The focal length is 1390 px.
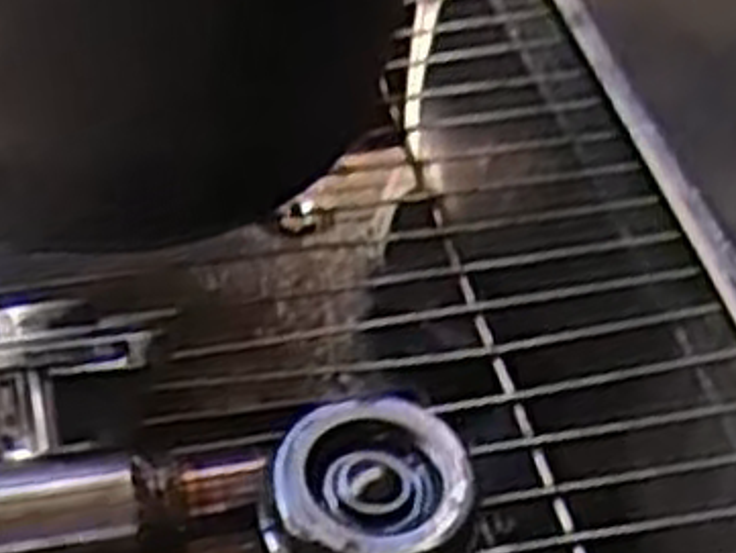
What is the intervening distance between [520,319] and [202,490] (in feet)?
0.62

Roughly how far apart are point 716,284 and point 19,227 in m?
0.32

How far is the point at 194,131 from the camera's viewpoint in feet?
1.97

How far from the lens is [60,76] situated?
0.56 metres

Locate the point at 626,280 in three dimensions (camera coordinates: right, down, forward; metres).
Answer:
(0.119, 0.003, 0.674)

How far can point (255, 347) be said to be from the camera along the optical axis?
618 millimetres

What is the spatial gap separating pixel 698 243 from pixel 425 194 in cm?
13.0

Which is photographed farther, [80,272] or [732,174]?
[732,174]

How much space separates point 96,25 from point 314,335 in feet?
0.56

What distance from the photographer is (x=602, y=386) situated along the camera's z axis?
632 mm

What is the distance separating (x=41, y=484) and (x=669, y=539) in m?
0.26

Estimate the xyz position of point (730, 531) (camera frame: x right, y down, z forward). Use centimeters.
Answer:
(14.9, 10.6, 59.8)

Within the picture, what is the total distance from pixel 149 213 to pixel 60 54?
4.43 inches

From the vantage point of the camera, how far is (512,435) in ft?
2.01

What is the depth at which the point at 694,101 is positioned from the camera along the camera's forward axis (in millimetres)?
747

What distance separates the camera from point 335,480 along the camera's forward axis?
0.46 meters

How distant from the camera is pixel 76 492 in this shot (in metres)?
0.52

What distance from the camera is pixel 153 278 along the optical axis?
64.5 centimetres

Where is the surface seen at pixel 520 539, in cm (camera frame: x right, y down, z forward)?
(6.2, 10.8, 57.9)
